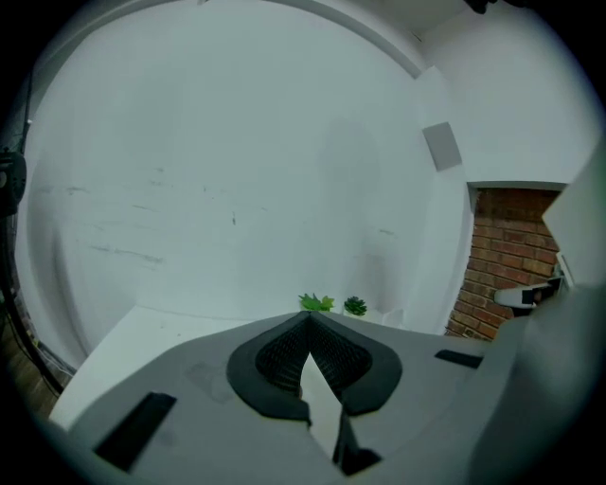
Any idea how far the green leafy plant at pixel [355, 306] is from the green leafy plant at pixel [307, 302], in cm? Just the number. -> 15.0
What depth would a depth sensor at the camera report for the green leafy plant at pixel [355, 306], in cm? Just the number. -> 38.1
